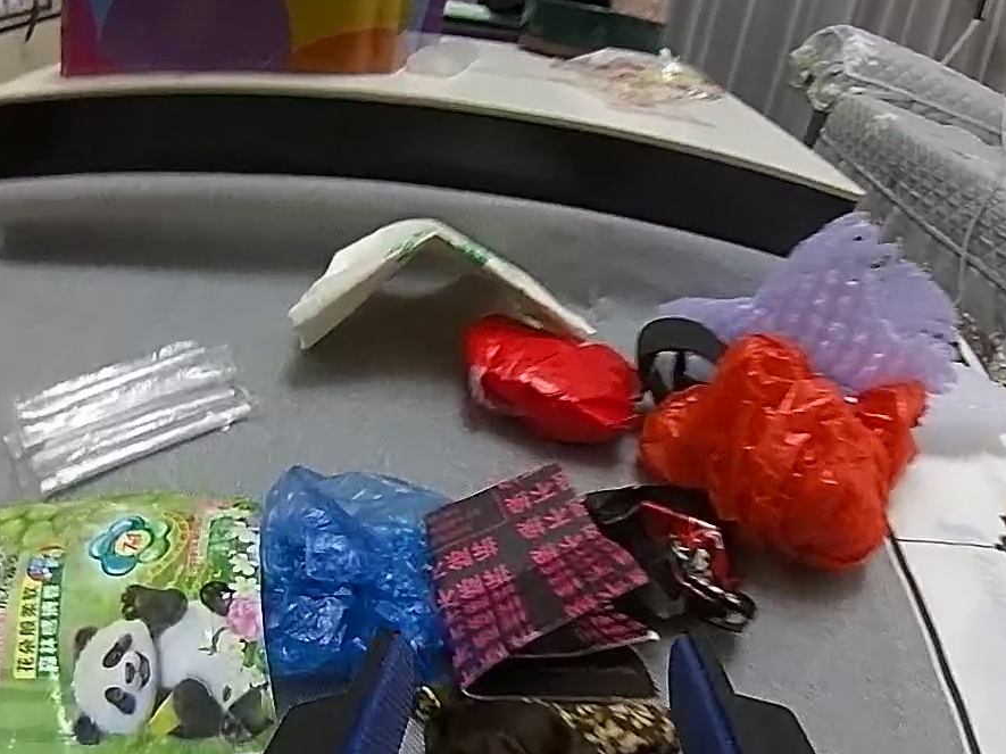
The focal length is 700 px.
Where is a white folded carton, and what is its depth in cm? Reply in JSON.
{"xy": [362, 278], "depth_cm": 26.3}
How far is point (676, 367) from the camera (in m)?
0.29
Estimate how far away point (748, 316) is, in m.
0.28
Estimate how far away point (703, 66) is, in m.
1.90
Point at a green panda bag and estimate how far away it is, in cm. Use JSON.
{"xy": [90, 626], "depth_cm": 15.5}
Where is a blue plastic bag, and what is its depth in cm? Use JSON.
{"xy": [340, 569], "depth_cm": 17.2}
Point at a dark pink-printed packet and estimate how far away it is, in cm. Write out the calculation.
Position in the image: (533, 569)
Endpoints: (434, 595), (624, 545)
Size in the image = sqrt((624 - 434)^2 + (595 - 545)^2) = 196 px
Physical size ≈ 5.4 cm
Distance from the camera = focal length * physical size / size in the image = 700 * 5.4 / 196 = 19.3 cm
